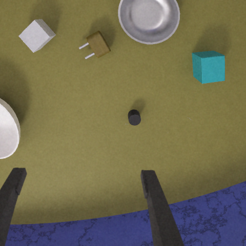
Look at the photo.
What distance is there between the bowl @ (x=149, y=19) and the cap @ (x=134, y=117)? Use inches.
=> approx. 7 in
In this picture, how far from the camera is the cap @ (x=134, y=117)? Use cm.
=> approx. 37 cm
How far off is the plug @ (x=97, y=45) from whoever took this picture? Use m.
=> approx. 0.30 m
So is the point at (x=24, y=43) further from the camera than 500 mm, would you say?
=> no
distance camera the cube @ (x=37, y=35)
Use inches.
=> approx. 11 in
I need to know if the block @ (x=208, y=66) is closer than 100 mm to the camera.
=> no
